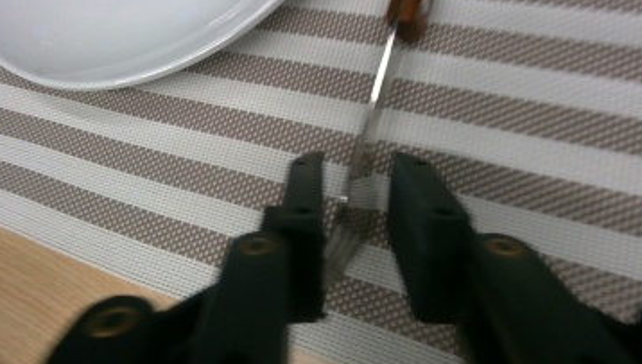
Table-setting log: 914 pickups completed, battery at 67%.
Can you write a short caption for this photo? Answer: A black gripper reaches for a utensil on a striped cloth mat next to a dish.
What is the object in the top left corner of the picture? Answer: A white plate
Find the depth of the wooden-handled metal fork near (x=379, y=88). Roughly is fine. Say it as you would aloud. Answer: One hundred twenty-eight millimetres
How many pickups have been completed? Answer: 914 pickups have been completed.
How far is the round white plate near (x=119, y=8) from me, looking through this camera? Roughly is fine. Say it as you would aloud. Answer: One hundred sixty-six millimetres
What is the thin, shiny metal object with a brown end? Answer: It is a piece of cutlery that looks like a fork.
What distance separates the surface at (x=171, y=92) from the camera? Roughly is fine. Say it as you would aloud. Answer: One hundred fifty-six millimetres
